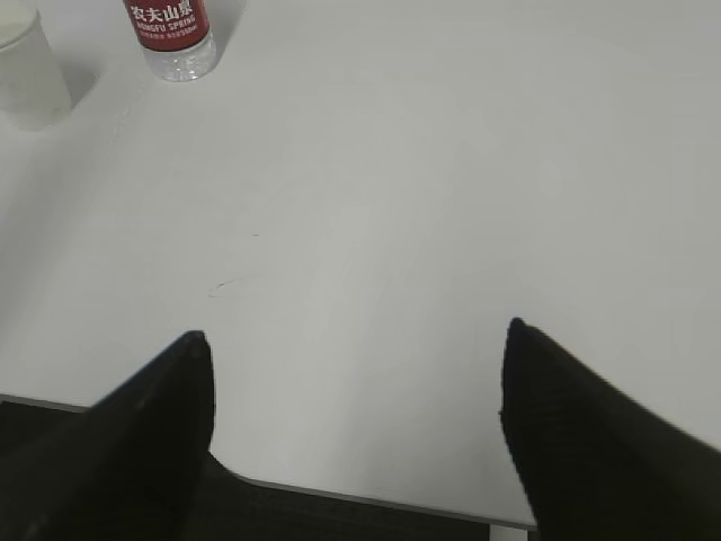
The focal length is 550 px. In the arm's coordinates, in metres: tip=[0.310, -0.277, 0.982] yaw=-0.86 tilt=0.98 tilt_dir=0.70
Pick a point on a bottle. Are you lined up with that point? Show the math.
Bottle: pixel (172, 37)
Going straight down, the gripper lands at: (349, 505)
Offset right in the picture ≈ -0.147 m
Offset up in the picture ≈ 0.366 m
Picture right, in the arm's axes = (cos(yaw), sin(yaw)) = (cos(-0.86), sin(-0.86)) = (0.652, -0.758)
Picture up, in the arm's axes = (-sin(yaw), cos(yaw)) = (0.758, 0.652)
Move = offset right · picture right + offset up · picture up = -0.147 · (0.652, -0.758) + 0.366 · (0.758, 0.652) = (0.182, 0.350) m
New position = tip + move = (0.310, -0.277) + (0.182, 0.350) = (0.492, 0.073) m
Distance to move = √(0.182² + 0.350²) = 0.394 m
Lined up (within 0.02 m)? 0.394 ≥ 0.02, so no
